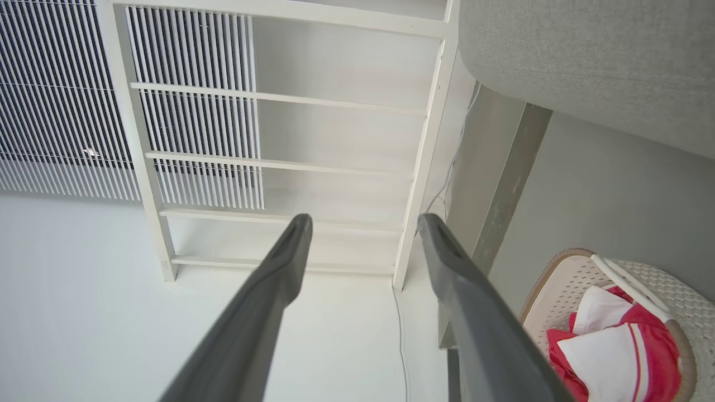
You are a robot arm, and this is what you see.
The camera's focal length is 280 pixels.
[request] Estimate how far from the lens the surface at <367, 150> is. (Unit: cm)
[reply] 106.4
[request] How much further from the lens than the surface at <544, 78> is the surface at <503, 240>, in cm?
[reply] 56.0
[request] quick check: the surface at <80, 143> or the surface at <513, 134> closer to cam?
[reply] surface at <513, 134>
